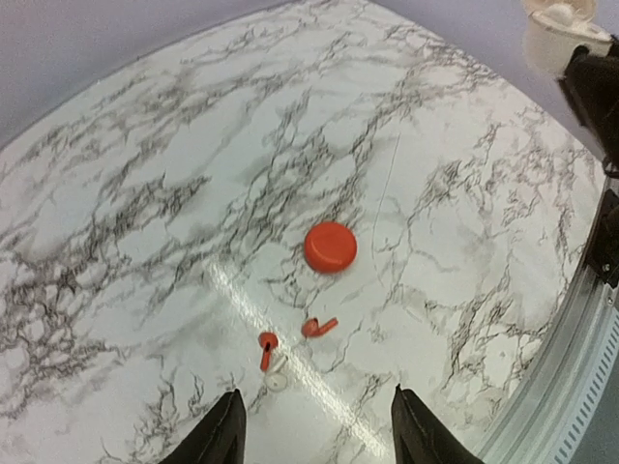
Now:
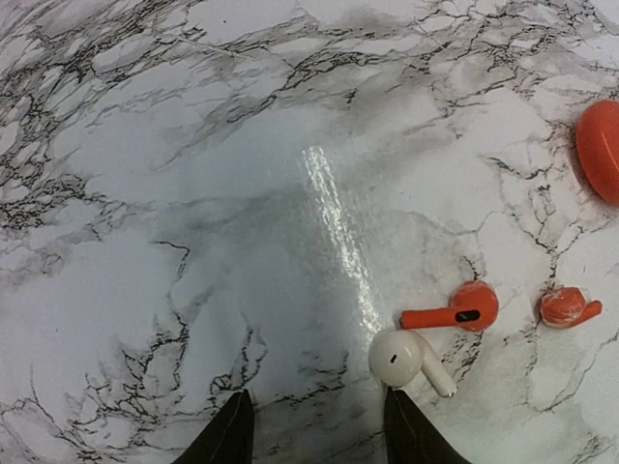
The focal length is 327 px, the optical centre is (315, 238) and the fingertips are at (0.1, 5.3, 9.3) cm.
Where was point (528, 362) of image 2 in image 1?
[309, 354]
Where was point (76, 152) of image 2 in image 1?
[92, 330]
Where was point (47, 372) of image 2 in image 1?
[111, 435]
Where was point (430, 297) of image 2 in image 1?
[254, 343]
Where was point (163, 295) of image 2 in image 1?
[158, 376]
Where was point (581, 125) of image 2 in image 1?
[304, 244]
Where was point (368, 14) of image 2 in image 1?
[199, 228]
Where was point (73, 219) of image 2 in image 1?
[104, 361]
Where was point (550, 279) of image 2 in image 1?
[306, 318]
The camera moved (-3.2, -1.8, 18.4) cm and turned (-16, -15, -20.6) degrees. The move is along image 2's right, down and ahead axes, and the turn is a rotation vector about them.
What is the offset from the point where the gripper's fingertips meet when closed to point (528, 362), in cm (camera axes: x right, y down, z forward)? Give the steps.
In image 1: (309, 354)
Lens distortion: too large to triangulate
Estimated depth ≈ 9.5 cm
Right of the camera ≈ 7.7 cm
Down from the camera ≈ 4.5 cm
From the fingertips = (right, down, depth) - fingertips = (7.7, 4.5, 9.5) - (0.1, 5.3, 9.3) = (7.6, -0.8, 0.2) cm
Is that point where the fingertips would close? no
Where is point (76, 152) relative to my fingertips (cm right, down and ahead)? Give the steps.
In image 1: (92, 330)
Lens distortion: too large to triangulate
Estimated depth ≈ 12.1 cm
Right of the camera ≈ -11.1 cm
Down from the camera ≈ -4.0 cm
From the fingertips = (right, down, depth) - fingertips = (-11.1, -4.0, 12.1) - (0.1, 5.3, 9.3) = (-11.2, -9.3, 2.8) cm
Is that point where the fingertips would close? no
